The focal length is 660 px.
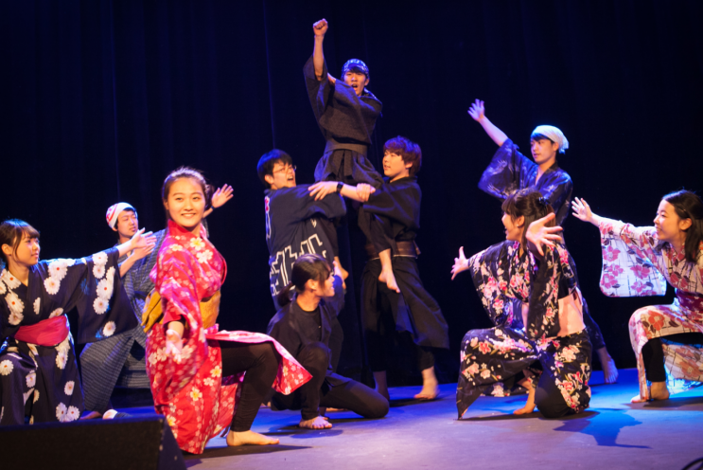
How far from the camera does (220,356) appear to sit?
8.12 ft

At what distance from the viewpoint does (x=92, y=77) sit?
4.57m

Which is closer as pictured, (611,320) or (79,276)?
(79,276)

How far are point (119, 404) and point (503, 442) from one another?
2.89 meters

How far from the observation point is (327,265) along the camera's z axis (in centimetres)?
319

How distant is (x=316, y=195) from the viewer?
3668 millimetres

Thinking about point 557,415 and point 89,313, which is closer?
point 557,415

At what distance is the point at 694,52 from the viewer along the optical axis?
179 inches

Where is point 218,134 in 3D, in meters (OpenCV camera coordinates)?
(-0.92, -0.70, 4.57)

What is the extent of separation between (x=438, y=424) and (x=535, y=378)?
53 centimetres

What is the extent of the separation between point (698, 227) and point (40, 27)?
169 inches

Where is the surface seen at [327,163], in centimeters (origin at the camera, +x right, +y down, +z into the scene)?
(-14, -42, 385)

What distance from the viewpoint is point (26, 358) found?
10.2 feet

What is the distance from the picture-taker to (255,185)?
15.0ft

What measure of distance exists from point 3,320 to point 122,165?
1.62 meters

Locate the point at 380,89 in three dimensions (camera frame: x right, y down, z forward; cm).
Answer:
(21, -104, 469)

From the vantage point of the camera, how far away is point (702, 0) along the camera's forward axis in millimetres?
4551

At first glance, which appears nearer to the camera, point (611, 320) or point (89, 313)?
point (89, 313)

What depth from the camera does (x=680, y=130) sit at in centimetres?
452

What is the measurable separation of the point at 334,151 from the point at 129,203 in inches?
61.5

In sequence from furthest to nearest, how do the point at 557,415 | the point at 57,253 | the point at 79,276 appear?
the point at 57,253, the point at 79,276, the point at 557,415

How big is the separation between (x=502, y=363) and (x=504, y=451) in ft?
2.57

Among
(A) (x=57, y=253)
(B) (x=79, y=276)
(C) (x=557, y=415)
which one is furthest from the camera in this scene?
(A) (x=57, y=253)
